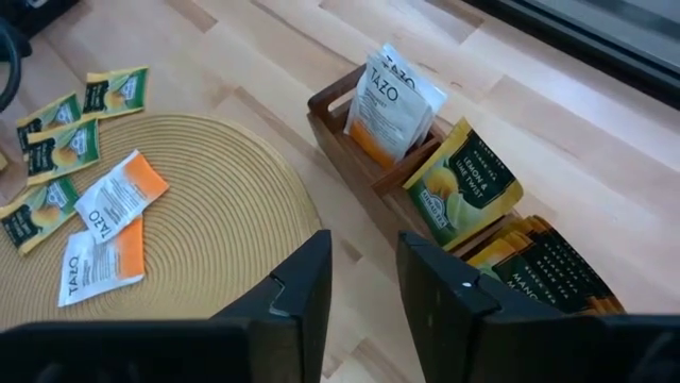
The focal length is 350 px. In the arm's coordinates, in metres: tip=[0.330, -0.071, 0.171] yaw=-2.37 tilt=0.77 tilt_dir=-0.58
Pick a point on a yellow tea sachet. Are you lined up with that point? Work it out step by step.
Yellow tea sachet: pixel (463, 187)
Spot straight below the gripper: (399, 296)
Error right in the image ≈ 0.051 m
Error up in the image ≈ 0.069 m
Image right, in the arm's axes = (cos(yaw), sin(yaw)) = (cos(-2.37), sin(-2.37)) = (-0.717, -0.697)
Image up, in the arm's axes = (-sin(yaw), cos(yaw)) = (0.697, -0.717)
Move = error right × image right + error up × image up = 0.051 × (-0.717, -0.697) + 0.069 × (0.697, -0.717) = (0.012, -0.085) m
Target = tip + move = (0.330, -0.071) + (0.012, -0.085) = (0.342, -0.156) m
Length of the move = √(0.012² + (-0.085)²) = 0.086 m
Lined up (within 0.02 m)? 0.086 ≥ 0.02, so no
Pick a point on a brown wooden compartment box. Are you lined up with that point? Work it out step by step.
Brown wooden compartment box: pixel (374, 184)
Spot straight below the gripper: (399, 296)
Error right in the image ≈ -0.012 m
Error up in the image ≈ 0.080 m
Image right, in the arm's axes = (cos(yaw), sin(yaw)) = (cos(-2.37), sin(-2.37)) = (-0.717, -0.697)
Image up, in the arm's axes = (-sin(yaw), cos(yaw)) = (0.697, -0.717)
Move = error right × image right + error up × image up = -0.012 × (-0.717, -0.697) + 0.080 × (0.697, -0.717) = (0.064, -0.049) m
Target = tip + move = (0.330, -0.071) + (0.064, -0.049) = (0.394, -0.120) m
Length of the move = √(0.064² + (-0.049)²) = 0.081 m
Lined up (within 0.02 m)? 0.081 ≥ 0.02, so no
